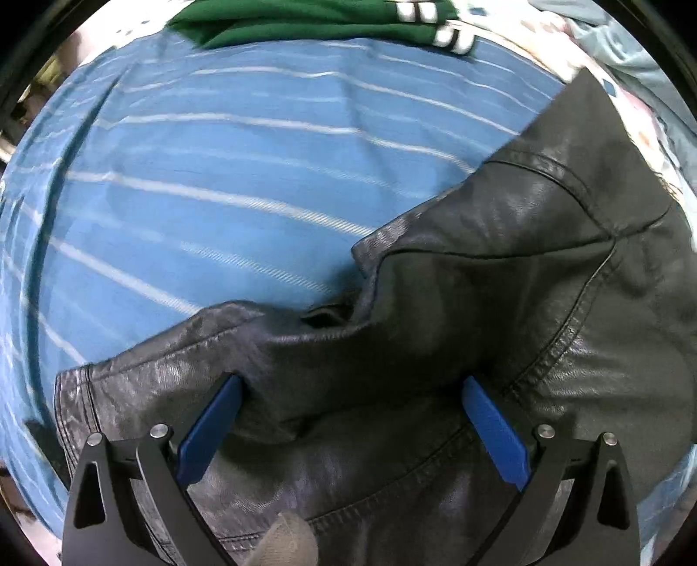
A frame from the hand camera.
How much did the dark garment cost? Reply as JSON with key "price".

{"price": "can't tell from the photo"}

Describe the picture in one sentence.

A gripper with blue pads is over a crumpled black, leather-like garment lying on a blue sheet with white stripes, with a folded green cloth at the top.

At what distance from the camera does the blue striped sheet at (209, 186) appear? Roughly is fine.

approx. 15 centimetres

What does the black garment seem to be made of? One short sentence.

It seems to be made of leather or imitation leather.

